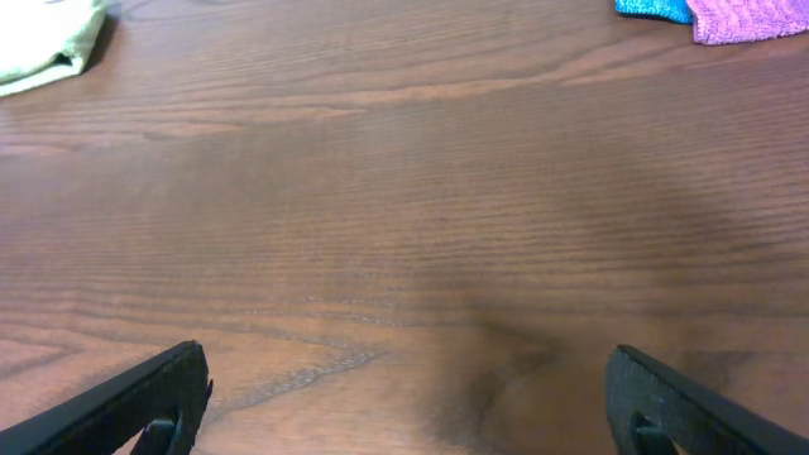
Depth to the purple terry cloth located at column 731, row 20, please. A rough figure will do.
about 26 cm
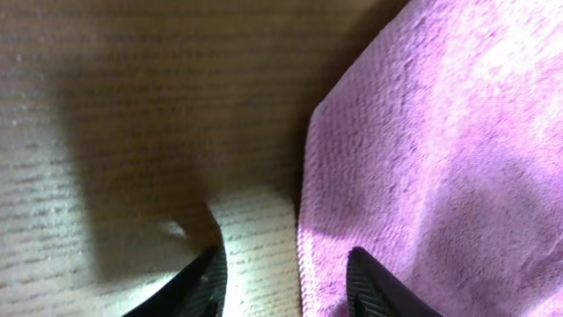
Depth to the purple terry cloth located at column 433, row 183, please. A rough figure will do.
about 12 cm
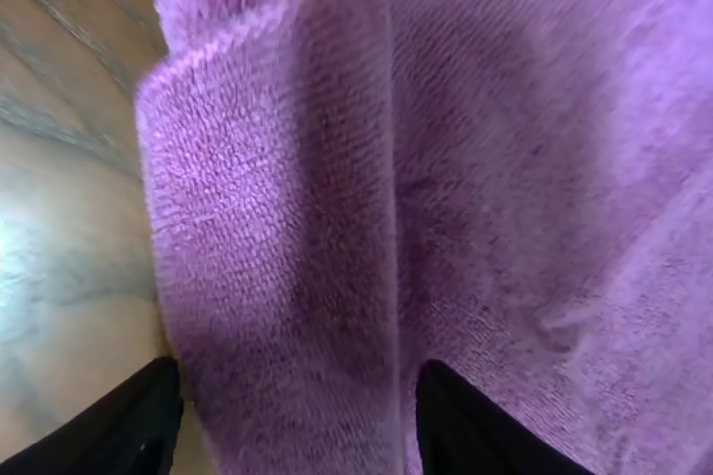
Depth to the purple terry cloth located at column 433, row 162, please. A rough figure will do.
about 11 cm
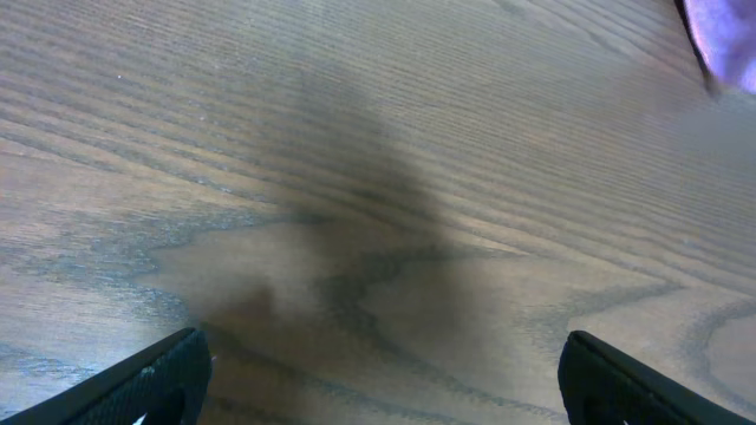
Depth to the purple terry cloth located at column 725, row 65, please. A rough figure will do.
about 34 cm
